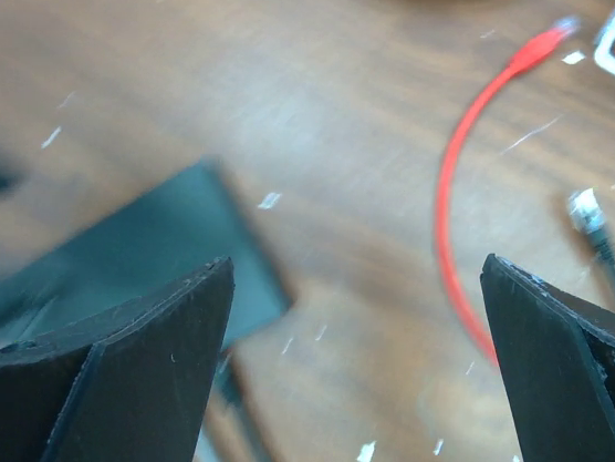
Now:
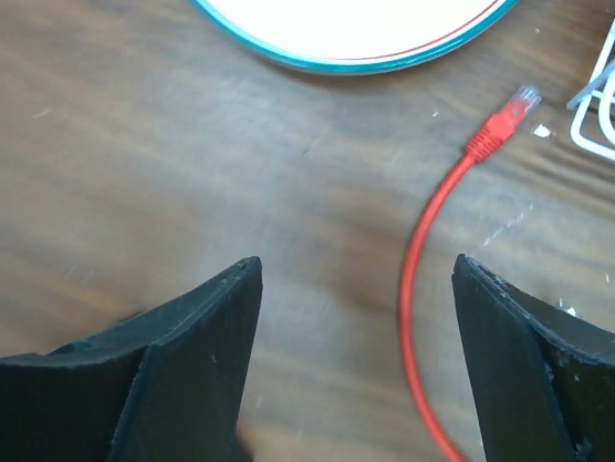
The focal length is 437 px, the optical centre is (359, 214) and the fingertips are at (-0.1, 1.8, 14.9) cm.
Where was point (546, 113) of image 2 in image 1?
[577, 44]
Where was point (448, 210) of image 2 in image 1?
[488, 111]
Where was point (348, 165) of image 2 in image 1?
[408, 67]
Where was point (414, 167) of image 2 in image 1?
[463, 75]
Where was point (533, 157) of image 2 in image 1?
[563, 79]
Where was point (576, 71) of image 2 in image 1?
[607, 12]
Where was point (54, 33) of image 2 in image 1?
out of view
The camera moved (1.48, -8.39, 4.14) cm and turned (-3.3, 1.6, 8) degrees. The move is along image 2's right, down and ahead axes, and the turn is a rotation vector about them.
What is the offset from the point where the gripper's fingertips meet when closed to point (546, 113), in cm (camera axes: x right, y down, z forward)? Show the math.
Same point in image 1: (577, 44)
Lens distortion: small
Without the rotation = (577, 44) rotated by (3.3, -1.6, -8) degrees = (540, -12)
Disparity in y = -12 − 113 = -125 px
Pixels from centre = -12 − 214 = -226 px
Depth = (focal length × move down − pixels from centre × move ahead) ÷ disparity = (437 × (-8.39) − (-226) × 4.14) ÷ (-125) = (-3666.43 − (-935.64)) ÷ (-125) = -2730.79 ÷ (-125) = 21.8 cm
Right of the camera = (x − centre x) × depth ÷ focal length = (546 − 359) × 21.8 ÷ 437 = 9.3 cm
Down from the camera = (y − centre y) × depth ÷ focal length = (113 − 214) × 21.8 ÷ 437 = -5.0 cm
Offset = (right, down, depth) − fingertips = (9.3, -5.0, 21.8) − (-0.1, 1.8, 14.9) = (9.4, -6.8, 6.9) cm
Would the fingertips close on that exact spot? no
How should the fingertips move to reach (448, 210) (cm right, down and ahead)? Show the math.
Same point in image 1: (488, 111)
Lens distortion: small
Without the rotation = (488, 111) rotated by (3.3, -1.6, -8) degrees = (459, 69)
Disparity in y = 69 − 210 = -141 px
Pixels from centre = 69 − 214 = -145 px
Depth = (focal length × move down − pixels from centre × move ahead) ÷ disparity = (437 × (-8.39) − (-145) × 4.14) ÷ (-141) = (-3666.43 − (-600.3)) ÷ (-141) = -3066.13 ÷ (-141) = 21.7 cm
Right of the camera = (x − centre x) × depth ÷ focal length = (448 − 359) × 21.7 ÷ 437 = 4.4 cm
Down from the camera = (y − centre y) × depth ÷ focal length = (210 − 214) × 21.7 ÷ 437 = -0.2 cm
Offset = (right, down, depth) − fingertips = (4.4, -0.2, 21.7) − (-0.1, 1.8, 14.9) = (4.5, -2.0, 6.8) cm
Would the fingertips close on that exact spot? no
